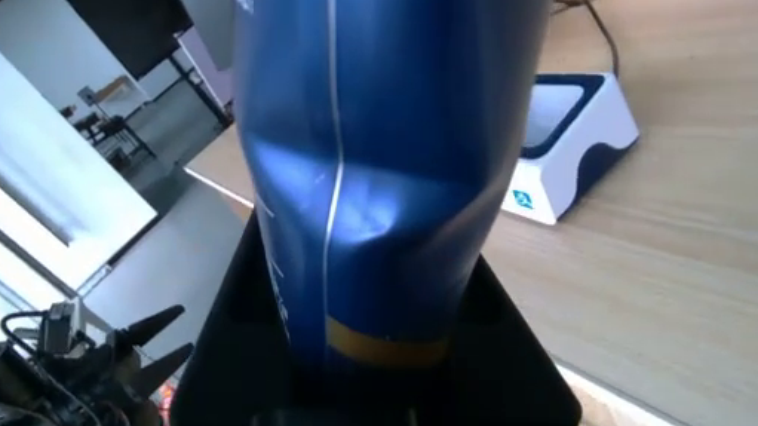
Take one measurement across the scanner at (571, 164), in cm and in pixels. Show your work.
Real size ~ 12.2 cm
Edges: (557, 221), (595, 74)
Size in pixels = sqrt((595 - 557)**2 + (221 - 74)**2) = 152 px
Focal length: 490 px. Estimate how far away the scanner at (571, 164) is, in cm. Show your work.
Depth = focal length * real size / size in pixels = 490 * 12.2 / 152 = 39.3 cm
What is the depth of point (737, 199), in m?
0.32
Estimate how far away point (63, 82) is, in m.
4.39
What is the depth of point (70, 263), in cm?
350.9
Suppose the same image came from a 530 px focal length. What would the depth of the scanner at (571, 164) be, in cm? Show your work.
Depth = focal length * real size / size in pixels = 530 * 12.2 / 152 = 42.5 cm
